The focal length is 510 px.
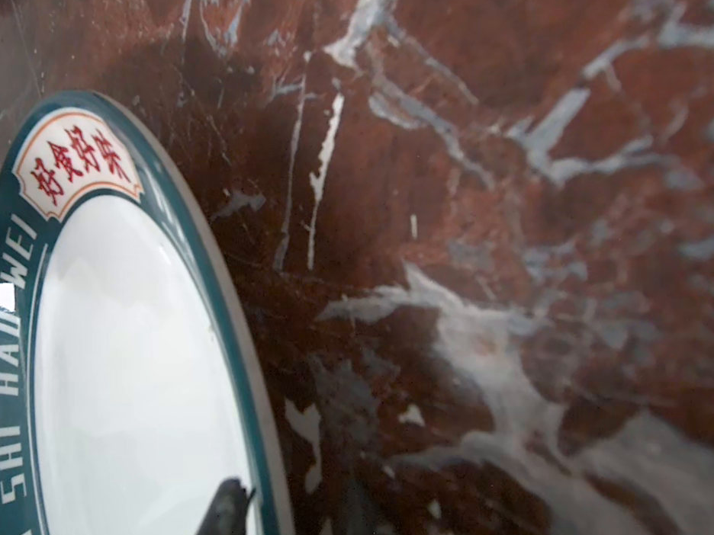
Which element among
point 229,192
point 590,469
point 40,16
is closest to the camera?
point 590,469

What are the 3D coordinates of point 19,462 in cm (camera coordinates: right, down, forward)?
(-13.8, 7.4, 20.3)

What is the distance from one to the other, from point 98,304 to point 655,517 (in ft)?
0.498

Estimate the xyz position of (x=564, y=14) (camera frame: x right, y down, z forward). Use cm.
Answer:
(2.8, -3.2, 7.1)

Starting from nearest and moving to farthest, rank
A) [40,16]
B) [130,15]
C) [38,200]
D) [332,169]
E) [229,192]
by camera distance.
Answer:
[332,169]
[229,192]
[130,15]
[38,200]
[40,16]

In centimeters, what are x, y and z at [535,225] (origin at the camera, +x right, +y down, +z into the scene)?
(2.4, -0.6, 7.7)

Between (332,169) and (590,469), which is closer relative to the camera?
(590,469)

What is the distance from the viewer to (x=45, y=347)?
0.194 meters

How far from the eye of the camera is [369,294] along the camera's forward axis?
0.097 meters

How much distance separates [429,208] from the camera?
0.286 feet

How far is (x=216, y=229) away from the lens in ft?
0.415

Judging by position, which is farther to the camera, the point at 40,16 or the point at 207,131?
the point at 40,16

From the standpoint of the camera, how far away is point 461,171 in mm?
83

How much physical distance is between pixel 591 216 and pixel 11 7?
28.6 centimetres

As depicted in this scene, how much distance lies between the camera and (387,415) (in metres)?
0.097

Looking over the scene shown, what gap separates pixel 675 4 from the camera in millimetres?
64

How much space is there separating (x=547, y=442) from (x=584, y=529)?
0.034 ft

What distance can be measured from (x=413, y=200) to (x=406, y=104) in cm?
1.5

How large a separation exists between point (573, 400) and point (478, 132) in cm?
3.8

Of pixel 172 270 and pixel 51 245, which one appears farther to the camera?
pixel 51 245

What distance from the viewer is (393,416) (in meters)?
0.096

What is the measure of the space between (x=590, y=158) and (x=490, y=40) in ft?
0.073

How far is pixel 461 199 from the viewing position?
3.28 inches
